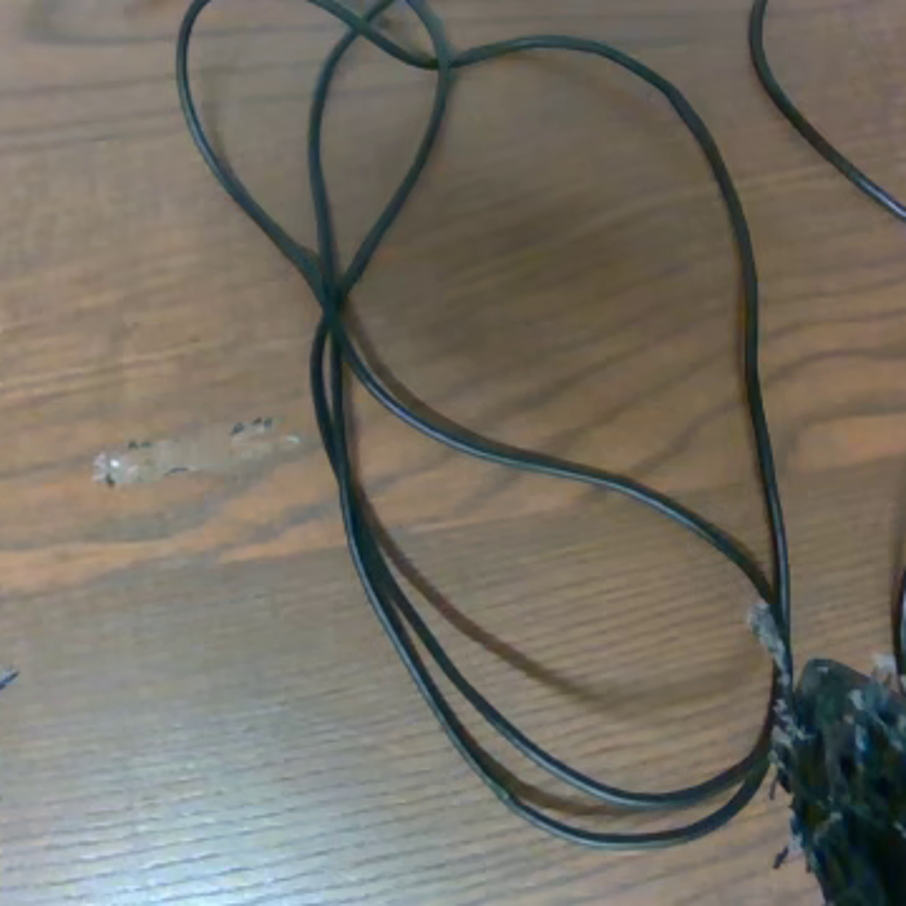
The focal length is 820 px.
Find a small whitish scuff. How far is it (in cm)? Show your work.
Pixel: (222, 449)
Edge pixels: (95, 471), (298, 435)
Span in pixels = √((298 - 95)² + (471 - 435)²) = 206 px
Physical span ≈ 8.2 cm
Depth = focal length × physical span / span in pixels = 820 × 8.2 / 206 = 32.6 cm
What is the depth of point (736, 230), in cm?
33.3
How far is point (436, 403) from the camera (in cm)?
32.3
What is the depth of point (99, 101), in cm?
36.3
